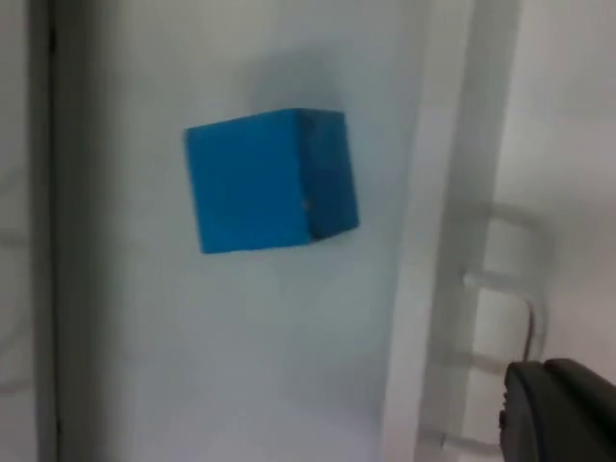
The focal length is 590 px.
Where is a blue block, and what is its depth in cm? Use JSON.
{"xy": [270, 177], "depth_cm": 22.2}
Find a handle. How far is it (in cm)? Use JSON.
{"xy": [538, 322], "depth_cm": 22.4}
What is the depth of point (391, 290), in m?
0.255
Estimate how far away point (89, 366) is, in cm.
35.8
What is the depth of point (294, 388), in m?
0.290
